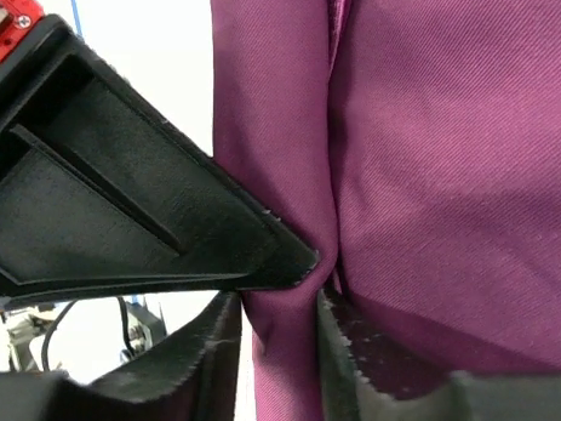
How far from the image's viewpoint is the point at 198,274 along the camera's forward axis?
0.405ft

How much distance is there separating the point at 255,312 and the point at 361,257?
0.113 feet

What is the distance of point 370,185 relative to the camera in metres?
0.125

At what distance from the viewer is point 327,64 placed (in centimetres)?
12.8

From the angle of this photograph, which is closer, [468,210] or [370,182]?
[468,210]

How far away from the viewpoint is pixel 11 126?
102 millimetres

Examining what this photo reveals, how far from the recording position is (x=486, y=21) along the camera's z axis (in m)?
0.092

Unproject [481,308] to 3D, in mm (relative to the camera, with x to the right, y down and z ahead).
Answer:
(45, 22, 106)

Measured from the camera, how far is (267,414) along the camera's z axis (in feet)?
0.471

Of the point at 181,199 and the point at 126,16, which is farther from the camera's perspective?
the point at 126,16

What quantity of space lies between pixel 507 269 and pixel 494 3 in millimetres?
53

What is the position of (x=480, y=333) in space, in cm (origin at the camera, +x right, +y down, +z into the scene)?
(4.6, 2.8, 10.7)

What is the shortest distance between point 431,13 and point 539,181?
0.138ft

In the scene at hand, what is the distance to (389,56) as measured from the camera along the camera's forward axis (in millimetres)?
114

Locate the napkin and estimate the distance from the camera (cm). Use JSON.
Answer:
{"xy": [480, 152], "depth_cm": 9.7}

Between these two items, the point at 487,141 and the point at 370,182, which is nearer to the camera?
the point at 487,141

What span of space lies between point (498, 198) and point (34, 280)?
0.355 ft

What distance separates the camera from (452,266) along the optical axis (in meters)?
0.109
